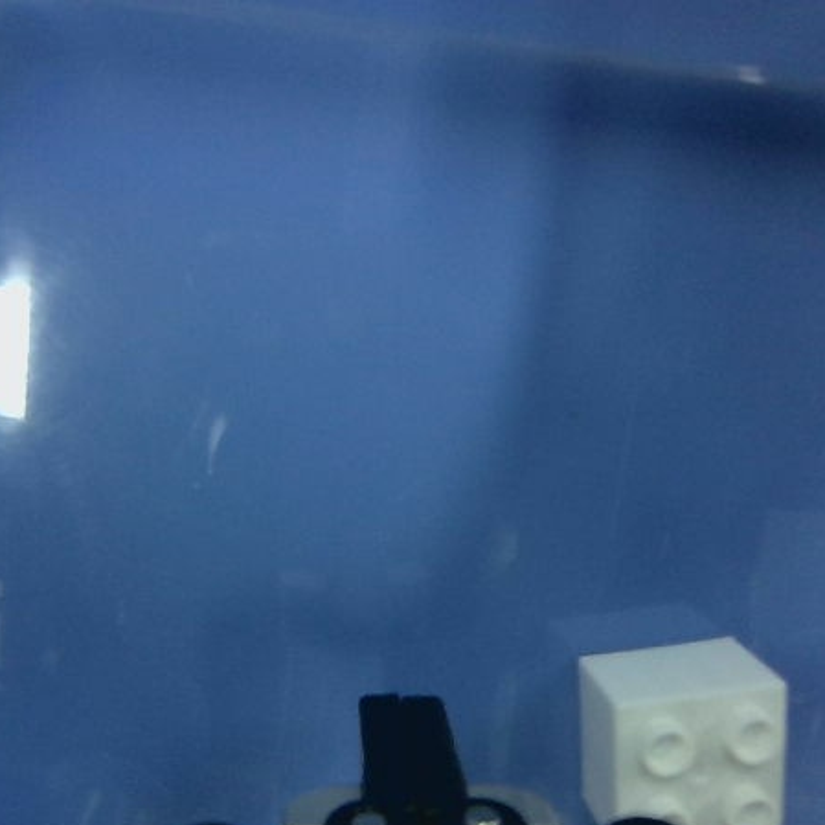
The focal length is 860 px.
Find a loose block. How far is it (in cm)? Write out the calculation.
Pixel: (682, 726)
Edge pixels: (581, 741), (785, 741)
Size in pixels = 785 - 581 = 204 px
Physical size ≈ 3.8 cm
Distance from the camera = focal length × physical size / size in pixels = 860 × 3.8 / 204 = 16.0 cm
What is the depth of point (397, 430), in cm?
16.5
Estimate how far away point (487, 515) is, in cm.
17.1
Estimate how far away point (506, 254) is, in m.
0.16
